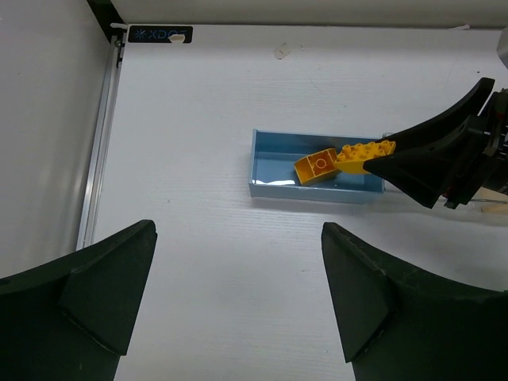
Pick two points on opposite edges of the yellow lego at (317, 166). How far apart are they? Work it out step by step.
True span: about 3.9 cm
Endpoints: (313, 153), (322, 180)
Apparent span = sqrt((322 - 313)^2 + (180 - 153)^2) = 28 px
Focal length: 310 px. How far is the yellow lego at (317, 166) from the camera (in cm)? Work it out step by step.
Depth = focal length * true span / apparent span = 310 * 3.9 / 28 = 43.2 cm
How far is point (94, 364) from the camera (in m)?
0.09
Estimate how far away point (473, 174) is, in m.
0.26
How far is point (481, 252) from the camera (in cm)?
43.1
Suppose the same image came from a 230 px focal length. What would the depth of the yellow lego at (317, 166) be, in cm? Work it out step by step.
Depth = focal length * true span / apparent span = 230 * 3.9 / 28 = 32.0 cm
